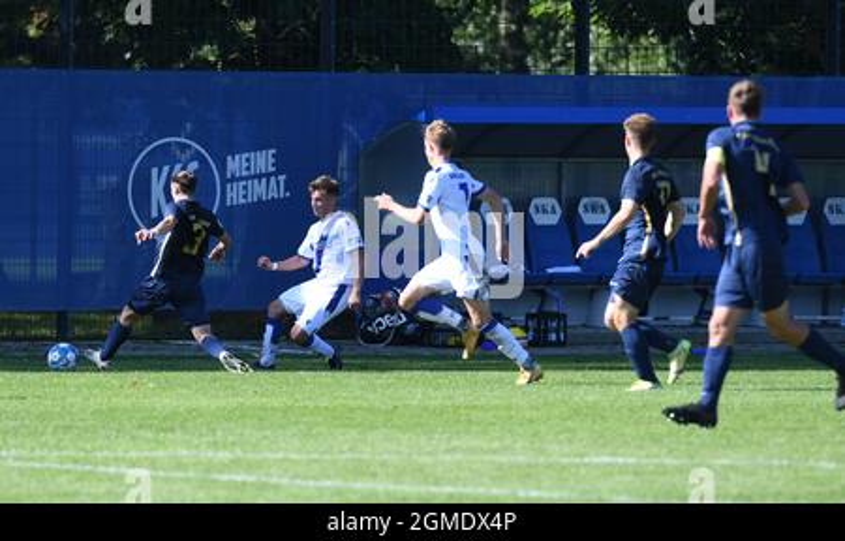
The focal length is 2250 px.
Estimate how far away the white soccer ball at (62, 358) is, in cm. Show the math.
Endpoints: (46, 356), (79, 356)
Physical size ≈ 30.5 cm
Size in the image = 79 - 46 = 33 px
Depth = focal length * physical size / size in the image = 2250 * 30.5 / 33 = 2079.5 cm
